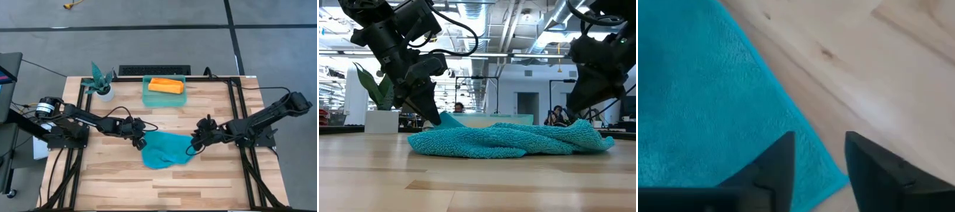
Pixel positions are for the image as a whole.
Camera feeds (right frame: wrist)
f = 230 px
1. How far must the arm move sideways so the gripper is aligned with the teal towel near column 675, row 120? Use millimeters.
122 mm to the left, more or less.
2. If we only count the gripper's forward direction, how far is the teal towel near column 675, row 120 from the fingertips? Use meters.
Still 0.09 m.
